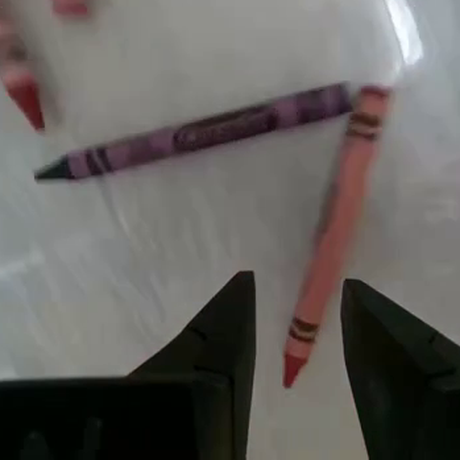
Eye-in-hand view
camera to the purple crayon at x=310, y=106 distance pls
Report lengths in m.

approx. 0.116 metres

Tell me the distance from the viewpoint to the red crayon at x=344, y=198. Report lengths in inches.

approx. 4.7 inches

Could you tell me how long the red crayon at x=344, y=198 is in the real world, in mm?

approx. 88 millimetres

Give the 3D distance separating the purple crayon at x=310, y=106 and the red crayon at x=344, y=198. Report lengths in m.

approx. 0.027 metres

